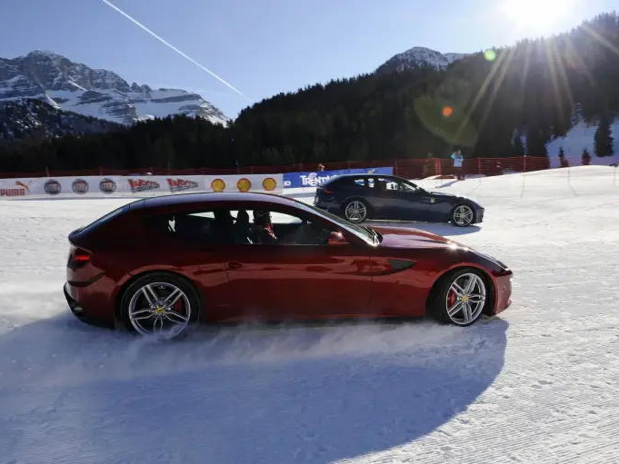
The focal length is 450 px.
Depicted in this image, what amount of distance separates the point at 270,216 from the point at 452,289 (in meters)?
1.77

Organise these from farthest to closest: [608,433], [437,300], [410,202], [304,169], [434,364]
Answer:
[304,169]
[410,202]
[437,300]
[434,364]
[608,433]

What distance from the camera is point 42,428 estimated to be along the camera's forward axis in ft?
8.56

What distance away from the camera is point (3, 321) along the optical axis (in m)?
4.06

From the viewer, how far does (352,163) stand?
31792 mm

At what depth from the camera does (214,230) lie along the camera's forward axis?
3861 millimetres

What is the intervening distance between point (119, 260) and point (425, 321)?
2.74 meters

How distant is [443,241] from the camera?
14.4 ft

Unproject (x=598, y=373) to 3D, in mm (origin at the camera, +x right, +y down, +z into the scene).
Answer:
(2080, 1021, 3261)

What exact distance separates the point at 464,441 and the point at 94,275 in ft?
9.82

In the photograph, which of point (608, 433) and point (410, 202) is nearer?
point (608, 433)

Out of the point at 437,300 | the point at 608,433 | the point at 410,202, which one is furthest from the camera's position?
the point at 410,202

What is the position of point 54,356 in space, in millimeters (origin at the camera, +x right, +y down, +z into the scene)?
(-1999, 974, 3472)

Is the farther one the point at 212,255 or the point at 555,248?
the point at 555,248

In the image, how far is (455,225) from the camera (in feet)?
34.5

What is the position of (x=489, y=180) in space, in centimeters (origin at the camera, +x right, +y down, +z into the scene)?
(837, -241, 2099)

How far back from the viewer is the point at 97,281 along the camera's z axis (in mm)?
3658

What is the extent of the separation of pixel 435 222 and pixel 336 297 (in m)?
7.55

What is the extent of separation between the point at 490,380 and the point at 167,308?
2569mm

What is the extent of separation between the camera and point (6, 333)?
3838 mm

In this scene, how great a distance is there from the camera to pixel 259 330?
394 cm

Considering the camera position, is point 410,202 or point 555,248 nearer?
point 555,248

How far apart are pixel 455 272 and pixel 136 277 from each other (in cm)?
277
